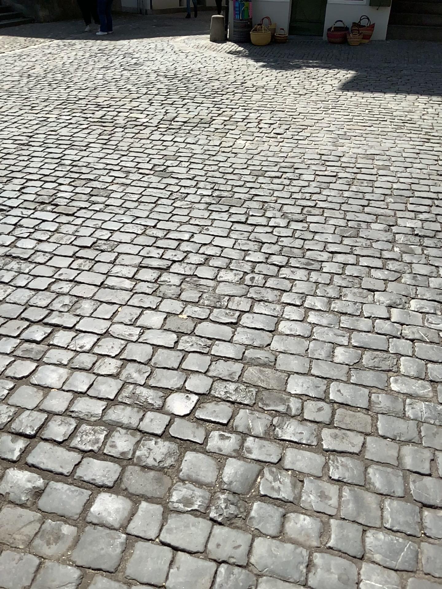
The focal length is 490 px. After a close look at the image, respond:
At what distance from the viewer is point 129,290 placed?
2703mm

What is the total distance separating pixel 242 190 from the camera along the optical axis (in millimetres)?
3789

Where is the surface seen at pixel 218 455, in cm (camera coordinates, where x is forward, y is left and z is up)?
(184, 1, -61)

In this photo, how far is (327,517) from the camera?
64.3 inches

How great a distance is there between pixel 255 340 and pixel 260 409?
43 centimetres

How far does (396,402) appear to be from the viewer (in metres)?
2.05

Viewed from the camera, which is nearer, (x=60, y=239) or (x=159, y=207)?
(x=60, y=239)

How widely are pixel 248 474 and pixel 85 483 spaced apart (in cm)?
58

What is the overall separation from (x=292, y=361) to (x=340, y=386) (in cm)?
25

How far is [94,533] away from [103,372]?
0.74m

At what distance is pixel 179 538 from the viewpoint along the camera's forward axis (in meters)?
1.57

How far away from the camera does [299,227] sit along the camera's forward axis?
334cm

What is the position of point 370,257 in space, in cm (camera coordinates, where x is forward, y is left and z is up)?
(301, -91, 22)

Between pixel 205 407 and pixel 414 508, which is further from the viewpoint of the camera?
pixel 205 407

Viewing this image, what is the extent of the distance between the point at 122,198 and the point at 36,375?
1905 millimetres

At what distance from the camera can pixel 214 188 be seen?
12.5ft

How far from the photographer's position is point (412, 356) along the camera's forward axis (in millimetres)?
2281

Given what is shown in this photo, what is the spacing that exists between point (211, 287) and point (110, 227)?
3.29 feet

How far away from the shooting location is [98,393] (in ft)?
6.82

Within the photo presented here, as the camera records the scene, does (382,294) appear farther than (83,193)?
No

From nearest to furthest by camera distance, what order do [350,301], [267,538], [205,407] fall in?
[267,538] < [205,407] < [350,301]

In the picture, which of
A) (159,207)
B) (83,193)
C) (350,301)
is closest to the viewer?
(350,301)

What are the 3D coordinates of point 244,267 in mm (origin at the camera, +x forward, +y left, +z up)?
(2916, -132, 154)
